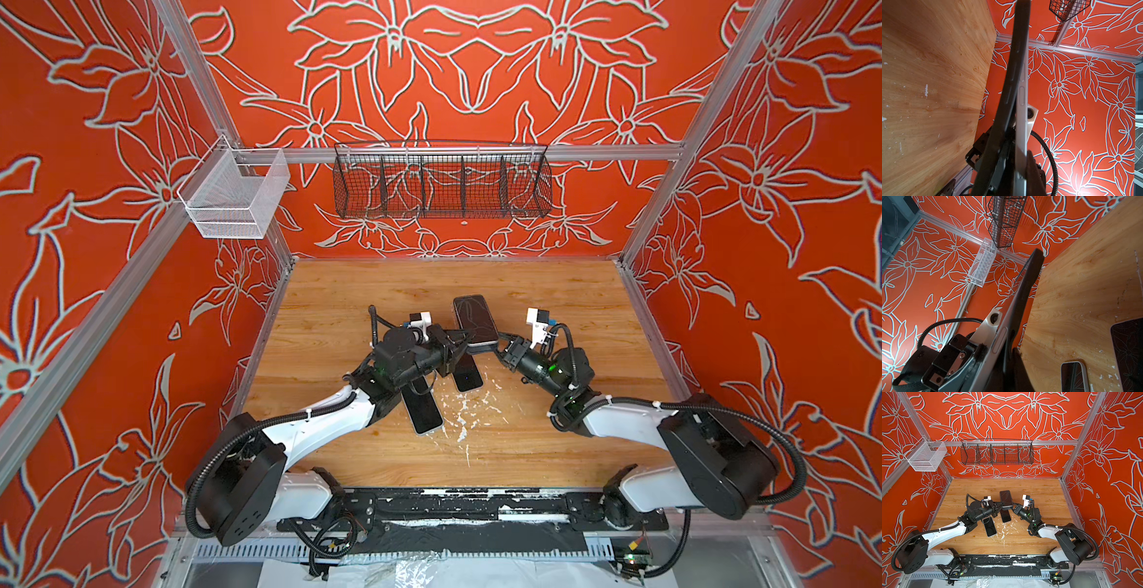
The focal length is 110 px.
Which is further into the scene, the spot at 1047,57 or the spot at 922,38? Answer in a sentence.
The spot at 1047,57 is deeper.
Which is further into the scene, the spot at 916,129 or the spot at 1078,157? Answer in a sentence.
The spot at 1078,157 is deeper.
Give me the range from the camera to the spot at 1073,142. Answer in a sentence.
The depth is 65.2 centimetres.
